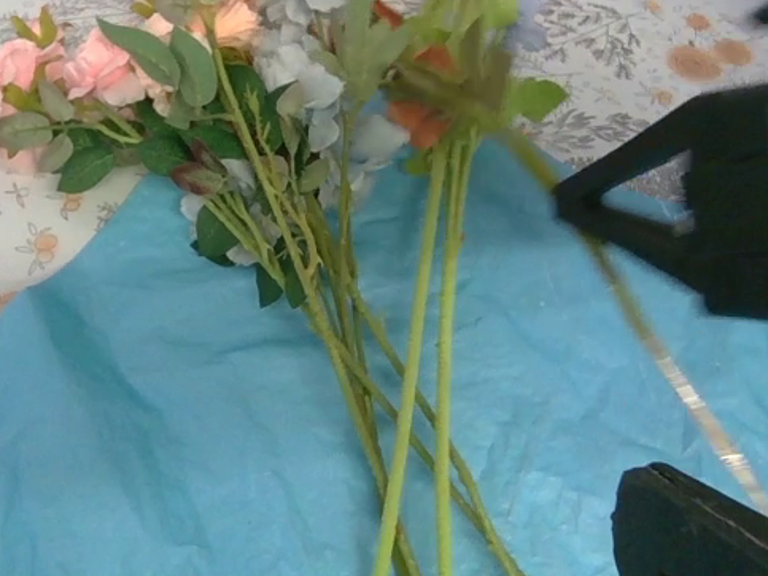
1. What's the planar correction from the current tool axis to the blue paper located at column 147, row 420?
Move the gripper 7.2 cm to the left and 14.9 cm down.
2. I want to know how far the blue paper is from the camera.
Approximately 34.2 cm.
